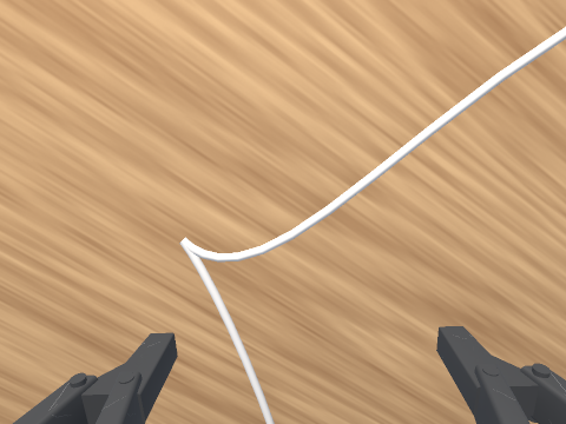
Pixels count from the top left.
<question>How far from the camera would you say the spot at (158, 110) is in millimetres?</question>
<answer>171</answer>
<question>How far from the camera would you say the spot at (17, 292) is in millimetres?</question>
<answer>199</answer>
<question>How far from the camera would you say the spot at (360, 87) is in millimetres?</question>
<answer>167</answer>
